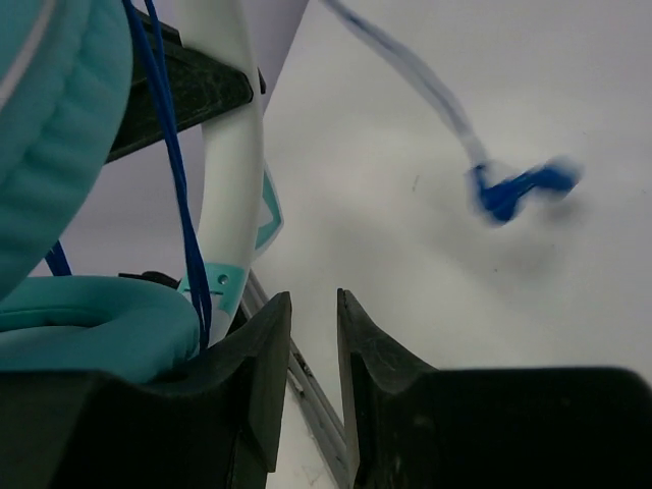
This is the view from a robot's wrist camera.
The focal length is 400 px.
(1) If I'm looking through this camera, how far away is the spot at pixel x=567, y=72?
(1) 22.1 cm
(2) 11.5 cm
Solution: (1) 22.1 cm
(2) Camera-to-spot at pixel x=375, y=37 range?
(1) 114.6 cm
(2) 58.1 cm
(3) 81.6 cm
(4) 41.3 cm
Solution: (4) 41.3 cm
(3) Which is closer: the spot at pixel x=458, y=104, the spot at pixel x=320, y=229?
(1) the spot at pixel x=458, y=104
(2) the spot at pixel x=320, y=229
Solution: (1) the spot at pixel x=458, y=104
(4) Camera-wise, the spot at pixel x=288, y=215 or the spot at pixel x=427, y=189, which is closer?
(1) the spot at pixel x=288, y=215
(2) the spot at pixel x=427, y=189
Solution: (2) the spot at pixel x=427, y=189
